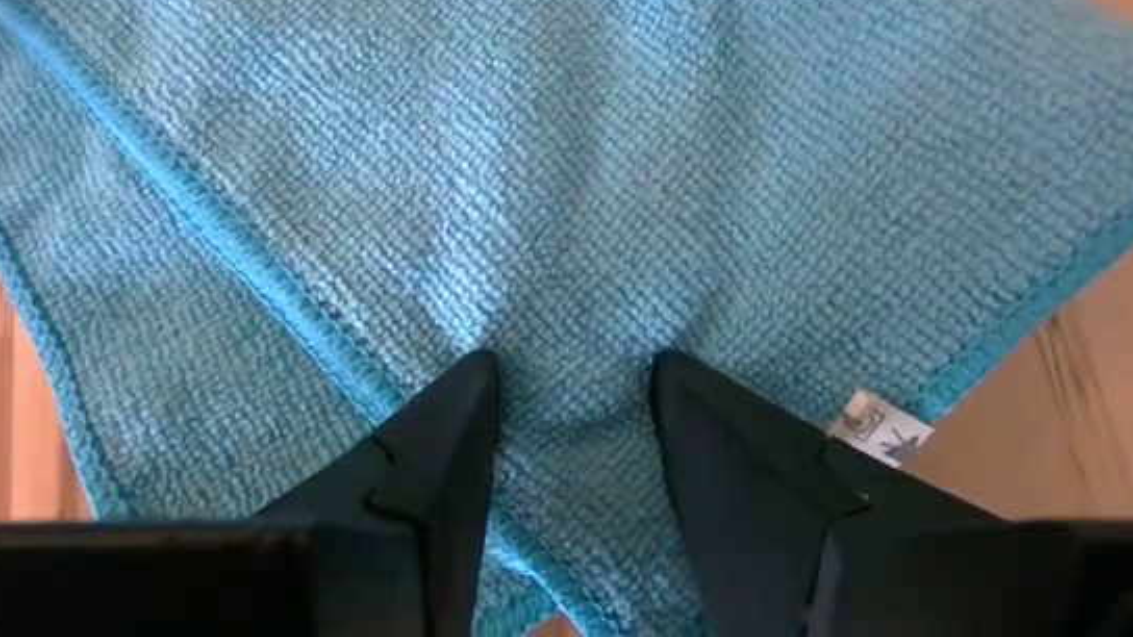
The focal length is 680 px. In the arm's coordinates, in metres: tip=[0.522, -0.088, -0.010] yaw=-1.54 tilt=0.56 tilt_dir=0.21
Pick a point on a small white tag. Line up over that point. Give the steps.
Small white tag: pixel (882, 429)
Spot straight below the gripper: (586, 386)
Gap right in the image: about 0.043 m
Gap up in the image: about -0.007 m
Image right, in the arm's axes = (cos(yaw), sin(yaw)) = (cos(-1.54), sin(-1.54)) = (0.031, -1.000)
Image up, in the arm's axes = (-sin(yaw), cos(yaw)) = (1.000, 0.031)
Move = gap right * image right + gap up * image up = 0.043 * (0.031, -1.000) + (-0.007) * (1.000, 0.031) = (-0.006, -0.043) m
Goal = tip + move = (0.522, -0.088) + (-0.006, -0.043) = (0.516, -0.131) m
Length of the move = sqrt((-0.006)^2 + (-0.043)^2) = 0.043 m
Lined up before the move (within 0.02 m)? 0.043 >= 0.02, so no
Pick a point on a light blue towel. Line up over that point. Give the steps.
Light blue towel: pixel (359, 130)
Spot straight below the gripper: (586, 386)
Gap right in the image: about -0.036 m
Gap up in the image: about 0.042 m
Image right, in the arm's axes = (cos(yaw), sin(yaw)) = (cos(-1.54), sin(-1.54)) = (0.031, -1.000)
Image up, in the arm's axes = (-sin(yaw), cos(yaw)) = (1.000, 0.031)
Move = gap right * image right + gap up * image up = -0.036 * (0.031, -1.000) + 0.042 * (1.000, 0.031) = (0.041, 0.037) m
Goal = tip + move = (0.522, -0.088) + (0.041, 0.037) = (0.563, -0.051) m
Length of the move = sqrt(0.041^2 + 0.037^2) = 0.055 m
Lined up before the move (within 0.02 m)? 0.055 >= 0.02, so no
